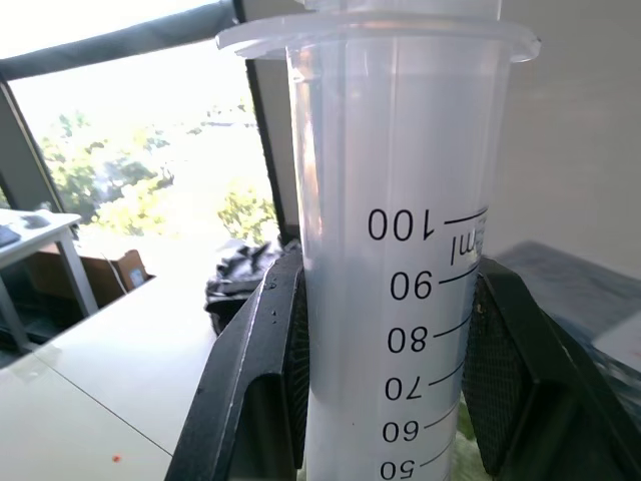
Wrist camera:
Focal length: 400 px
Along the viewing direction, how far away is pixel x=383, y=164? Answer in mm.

65

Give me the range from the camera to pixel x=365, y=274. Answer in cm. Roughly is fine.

7

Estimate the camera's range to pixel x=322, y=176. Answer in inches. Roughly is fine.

3

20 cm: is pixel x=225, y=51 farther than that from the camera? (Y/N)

N

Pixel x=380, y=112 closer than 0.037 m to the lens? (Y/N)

N

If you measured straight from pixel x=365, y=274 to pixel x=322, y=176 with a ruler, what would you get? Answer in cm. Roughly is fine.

2

